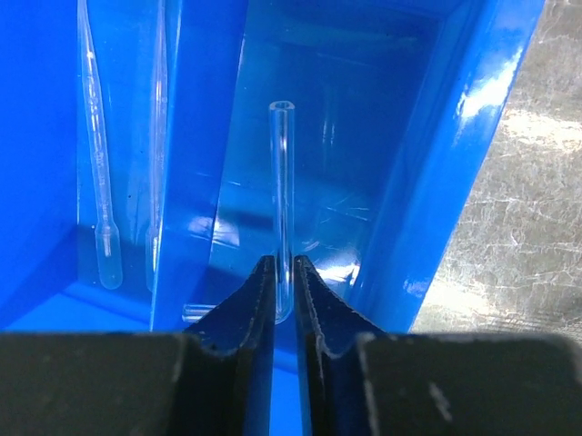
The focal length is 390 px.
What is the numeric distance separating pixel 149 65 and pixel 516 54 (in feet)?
0.51

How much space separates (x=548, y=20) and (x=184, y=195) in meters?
0.16

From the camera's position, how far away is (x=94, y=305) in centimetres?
22.3

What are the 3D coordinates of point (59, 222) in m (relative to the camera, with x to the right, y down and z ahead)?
(-0.127, 0.002, 0.214)

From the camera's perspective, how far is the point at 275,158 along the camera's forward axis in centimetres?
18.1

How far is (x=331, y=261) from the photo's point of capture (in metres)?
0.20

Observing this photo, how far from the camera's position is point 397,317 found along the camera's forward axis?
141 millimetres

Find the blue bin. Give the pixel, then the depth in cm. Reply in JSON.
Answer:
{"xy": [469, 136], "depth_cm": 11.8}

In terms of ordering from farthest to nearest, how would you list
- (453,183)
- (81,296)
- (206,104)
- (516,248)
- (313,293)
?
(81,296)
(516,248)
(206,104)
(453,183)
(313,293)

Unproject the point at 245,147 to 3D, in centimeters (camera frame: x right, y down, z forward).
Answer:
(-2.2, -3.4, 19.0)

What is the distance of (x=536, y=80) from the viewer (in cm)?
15.7

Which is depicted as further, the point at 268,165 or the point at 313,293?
the point at 268,165

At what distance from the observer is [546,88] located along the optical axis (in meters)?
0.16

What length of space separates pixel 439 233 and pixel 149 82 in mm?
149

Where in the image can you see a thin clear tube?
(282, 182)

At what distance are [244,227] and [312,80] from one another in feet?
0.26

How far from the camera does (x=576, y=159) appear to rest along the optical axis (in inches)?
6.41

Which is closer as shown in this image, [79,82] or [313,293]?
[313,293]

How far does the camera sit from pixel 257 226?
203 mm
